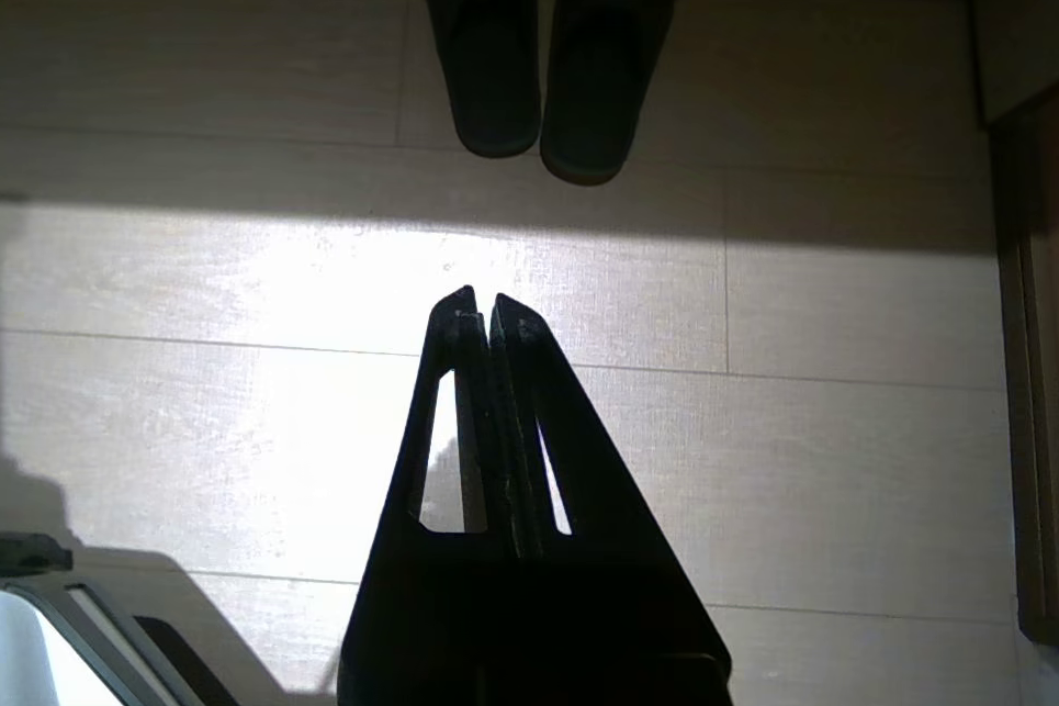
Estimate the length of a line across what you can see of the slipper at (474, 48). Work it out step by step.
True size ~ 9.4 cm
Edges: (437, 50), (537, 47)
Size in the image = sqrt((537 - 437)**2 + (50 - 47)**2) = 100 px
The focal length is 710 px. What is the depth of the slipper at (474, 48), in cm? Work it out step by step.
Depth = focal length * true size / size in the image = 710 * 9.4 / 100 = 66.7 cm
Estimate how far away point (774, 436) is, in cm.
61.4
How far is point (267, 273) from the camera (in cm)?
63.8
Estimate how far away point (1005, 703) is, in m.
0.575
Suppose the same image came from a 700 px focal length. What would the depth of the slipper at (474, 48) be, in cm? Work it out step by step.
Depth = focal length * true size / size in the image = 700 * 9.4 / 100 = 65.8 cm
